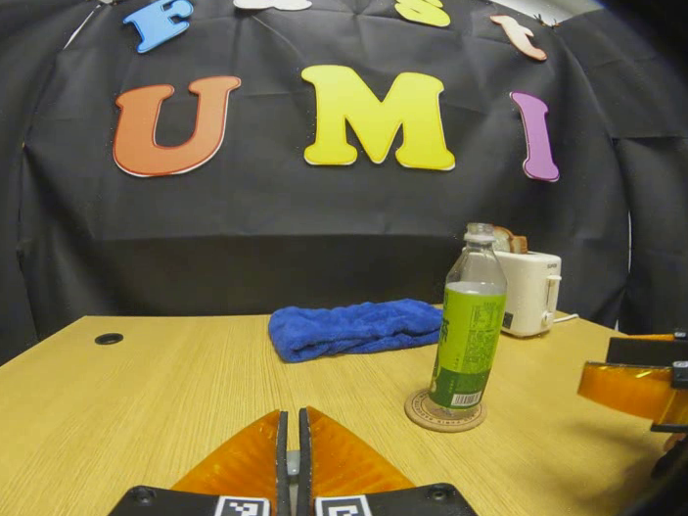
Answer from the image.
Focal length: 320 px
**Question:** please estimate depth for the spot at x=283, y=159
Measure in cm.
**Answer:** 58.1 cm

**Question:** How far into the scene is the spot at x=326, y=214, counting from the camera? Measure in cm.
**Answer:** 59.2 cm

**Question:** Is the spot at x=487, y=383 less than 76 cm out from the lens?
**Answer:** Yes

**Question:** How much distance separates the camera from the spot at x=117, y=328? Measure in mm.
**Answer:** 449 mm

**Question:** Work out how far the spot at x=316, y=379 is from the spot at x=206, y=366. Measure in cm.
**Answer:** 14.7 cm

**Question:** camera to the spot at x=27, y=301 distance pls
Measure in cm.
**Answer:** 43.4 cm

